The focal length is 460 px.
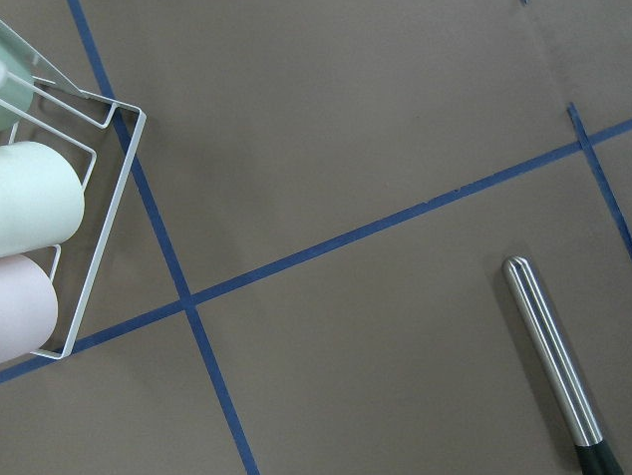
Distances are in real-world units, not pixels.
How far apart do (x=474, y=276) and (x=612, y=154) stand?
0.181m

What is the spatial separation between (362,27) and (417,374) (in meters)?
0.326

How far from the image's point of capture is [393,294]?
42.1cm

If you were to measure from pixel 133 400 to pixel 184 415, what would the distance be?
0.154ft

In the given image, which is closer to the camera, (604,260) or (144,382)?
(144,382)

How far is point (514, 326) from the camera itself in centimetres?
42.3

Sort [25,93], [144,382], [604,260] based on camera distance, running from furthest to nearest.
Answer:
1. [604,260]
2. [144,382]
3. [25,93]

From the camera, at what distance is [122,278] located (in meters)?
0.412

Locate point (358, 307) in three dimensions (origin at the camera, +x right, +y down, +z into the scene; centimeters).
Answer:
(3.8, 6.4, 41.9)

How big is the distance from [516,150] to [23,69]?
41.7cm

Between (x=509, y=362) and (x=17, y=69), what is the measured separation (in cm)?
46.2

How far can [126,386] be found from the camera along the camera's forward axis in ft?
1.327

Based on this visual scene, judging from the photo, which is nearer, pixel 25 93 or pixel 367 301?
pixel 25 93

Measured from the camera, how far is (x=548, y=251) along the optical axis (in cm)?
43.0

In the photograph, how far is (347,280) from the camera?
1.380ft

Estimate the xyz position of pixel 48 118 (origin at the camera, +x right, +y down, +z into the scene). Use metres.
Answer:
(-0.241, -0.107, 0.418)

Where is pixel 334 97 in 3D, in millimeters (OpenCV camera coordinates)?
(17, -131, 433)

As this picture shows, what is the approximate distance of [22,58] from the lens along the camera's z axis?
339mm

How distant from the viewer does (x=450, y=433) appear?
41.4 centimetres

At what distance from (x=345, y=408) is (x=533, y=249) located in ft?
0.742

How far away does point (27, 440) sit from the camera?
1.302ft

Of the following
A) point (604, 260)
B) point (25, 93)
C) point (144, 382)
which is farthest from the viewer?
point (604, 260)

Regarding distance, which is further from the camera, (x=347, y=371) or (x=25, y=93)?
(x=347, y=371)
